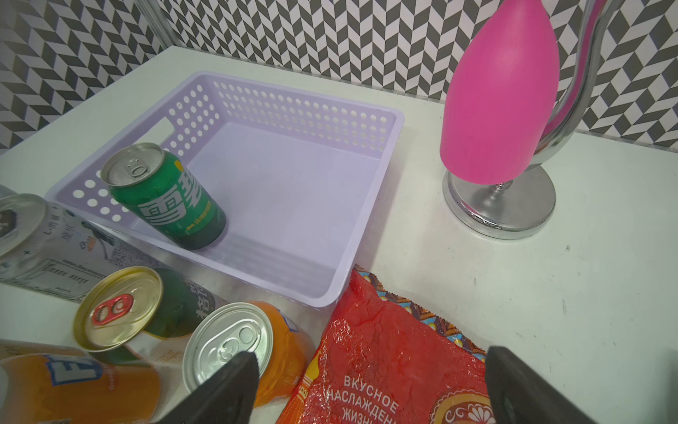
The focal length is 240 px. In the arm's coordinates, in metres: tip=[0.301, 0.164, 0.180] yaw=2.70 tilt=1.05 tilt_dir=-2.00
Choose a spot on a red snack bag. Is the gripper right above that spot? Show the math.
Red snack bag: at (387, 371)
Where the gripper would land: (361, 373)
Gap right in the picture ≈ 0.022 m
Gap up in the picture ≈ 0.001 m
Picture right, in the arm's axes = (cos(yaw), sin(yaw)) = (cos(2.70), sin(2.70)) = (-0.904, 0.427)
Picture up, in the arm's axes = (-sin(yaw), cos(yaw)) = (-0.427, -0.904)
Move = gap right × picture right + gap up × picture up = 0.022 × (-0.904, 0.427) + 0.001 × (-0.427, -0.904) = (-0.020, 0.008) m
Target = tip + move = (0.301, 0.164) + (-0.020, 0.008) = (0.281, 0.172) m
Length of the move = √((-0.020)² + 0.008²) = 0.022 m
Lined up (within 0.02 m)? 0.022 ≥ 0.02, so no
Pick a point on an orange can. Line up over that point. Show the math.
Orange can: at (85, 380)
Where the gripper would land: (361, 373)
Gap right in the picture ≈ -0.197 m
Gap up in the picture ≈ -0.008 m
Picture right, in the arm's axes = (cos(yaw), sin(yaw)) = (cos(2.70), sin(2.70)) = (-0.904, 0.427)
Picture up, in the arm's axes = (-sin(yaw), cos(yaw)) = (-0.427, -0.904)
Move = gap right × picture right + gap up × picture up = -0.197 × (-0.904, 0.427) + (-0.008) × (-0.427, -0.904) = (0.182, -0.077) m
Target = tip + move = (0.301, 0.164) + (0.182, -0.077) = (0.483, 0.087) m
Length of the move = √(0.182² + (-0.077)²) = 0.198 m
Lined up before the move (within 0.02 m)? 0.198 ≥ 0.02, so no
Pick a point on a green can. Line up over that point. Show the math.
Green can: at (147, 177)
Where the gripper would land: (361, 373)
Gap right in the picture ≈ -0.199 m
Gap up in the picture ≈ 0.139 m
Picture right, in the arm's axes = (cos(yaw), sin(yaw)) = (cos(2.70), sin(2.70)) = (-0.904, 0.427)
Picture up, in the arm's axes = (-sin(yaw), cos(yaw)) = (-0.427, -0.904)
Move = gap right × picture right + gap up × picture up = -0.199 × (-0.904, 0.427) + 0.139 × (-0.427, -0.904) = (0.121, -0.211) m
Target = tip + move = (0.301, 0.164) + (0.121, -0.211) = (0.422, -0.047) m
Length of the move = √(0.121² + (-0.211)²) = 0.243 m
Lined up before the move (within 0.02 m)? 0.243 ≥ 0.02, so no
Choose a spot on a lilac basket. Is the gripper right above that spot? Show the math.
Lilac basket: at (288, 153)
Where the gripper would land: (361, 373)
Gap right in the picture ≈ -0.115 m
Gap up in the picture ≈ 0.280 m
Picture right, in the arm's axes = (cos(yaw), sin(yaw)) = (cos(2.70), sin(2.70)) = (-0.904, 0.427)
Picture up, in the arm's axes = (-sin(yaw), cos(yaw)) = (-0.427, -0.904)
Move = gap right × picture right + gap up × picture up = -0.115 × (-0.904, 0.427) + 0.280 × (-0.427, -0.904) = (-0.016, -0.302) m
Target = tip + move = (0.301, 0.164) + (-0.016, -0.302) = (0.285, -0.138) m
Length of the move = √((-0.016)² + (-0.302)²) = 0.302 m
Lined up (within 0.02 m)? 0.302 ≥ 0.02, so no
